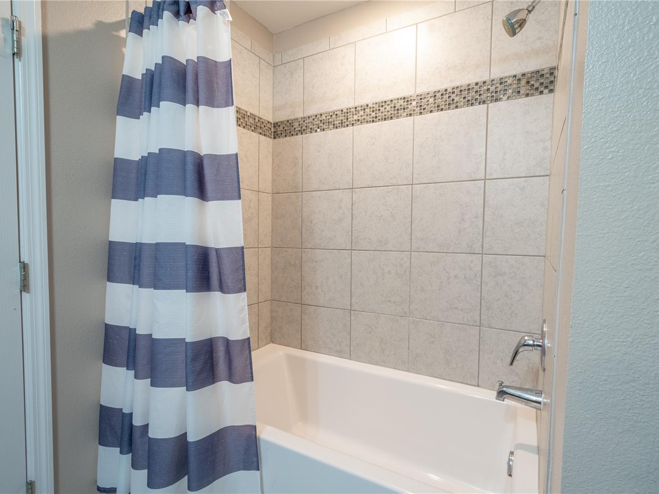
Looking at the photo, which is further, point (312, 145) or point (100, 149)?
point (312, 145)

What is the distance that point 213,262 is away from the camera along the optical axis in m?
1.11

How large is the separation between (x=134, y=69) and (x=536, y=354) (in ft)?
6.67

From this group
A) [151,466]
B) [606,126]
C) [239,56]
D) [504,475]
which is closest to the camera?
[606,126]

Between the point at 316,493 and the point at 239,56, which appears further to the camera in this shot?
the point at 239,56

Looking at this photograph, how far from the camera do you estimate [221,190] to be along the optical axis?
1104mm

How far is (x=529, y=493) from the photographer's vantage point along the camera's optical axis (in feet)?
2.92

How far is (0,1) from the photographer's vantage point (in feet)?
3.11

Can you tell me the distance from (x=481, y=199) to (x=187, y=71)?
51.6 inches

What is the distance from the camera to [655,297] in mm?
350

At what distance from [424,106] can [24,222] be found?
168 cm

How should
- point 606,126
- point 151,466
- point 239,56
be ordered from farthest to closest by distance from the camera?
point 239,56
point 151,466
point 606,126

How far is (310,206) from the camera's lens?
191 cm

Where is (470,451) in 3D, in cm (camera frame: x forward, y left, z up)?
(147, -64, -93)

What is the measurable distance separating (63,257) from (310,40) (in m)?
1.70

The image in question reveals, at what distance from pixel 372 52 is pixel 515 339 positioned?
1593 mm

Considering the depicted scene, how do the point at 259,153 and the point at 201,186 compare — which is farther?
the point at 259,153

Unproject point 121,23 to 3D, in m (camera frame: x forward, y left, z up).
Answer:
(1.24, 0.82, 0.88)

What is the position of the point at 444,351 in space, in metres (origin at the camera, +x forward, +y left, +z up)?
(1.60, -0.57, -0.52)

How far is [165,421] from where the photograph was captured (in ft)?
3.45

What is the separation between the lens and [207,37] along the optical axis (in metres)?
1.09

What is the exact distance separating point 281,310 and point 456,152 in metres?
1.36

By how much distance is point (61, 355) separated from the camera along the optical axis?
1.10 meters
